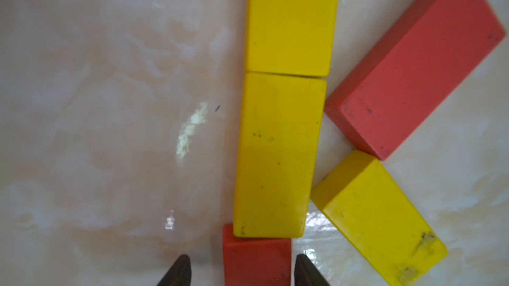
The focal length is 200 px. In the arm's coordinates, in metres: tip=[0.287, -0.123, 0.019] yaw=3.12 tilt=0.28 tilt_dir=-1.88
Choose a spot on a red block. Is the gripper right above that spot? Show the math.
Red block: at (445, 34)
Going straight down, the gripper lands at: (244, 263)
Offset right in the image ≈ 0.072 m
Offset up in the image ≈ 0.092 m
Image right, in the arm's axes = (cos(yaw), sin(yaw)) = (cos(3.12), sin(3.12)) = (-1.000, 0.022)
Image up, in the arm's axes = (-sin(yaw), cos(yaw)) = (-0.022, -1.000)
Move = offset right × image right + offset up × image up = 0.072 × (-1.000, 0.022) + 0.092 × (-0.022, -1.000) = (-0.074, -0.090) m
Goal = tip + move = (0.287, -0.123) + (-0.074, -0.090) = (0.213, -0.213) m
Distance to move = √((-0.074)² + (-0.090)²) = 0.117 m
Lined up (within 0.02 m)? 0.117 ≥ 0.02, so no
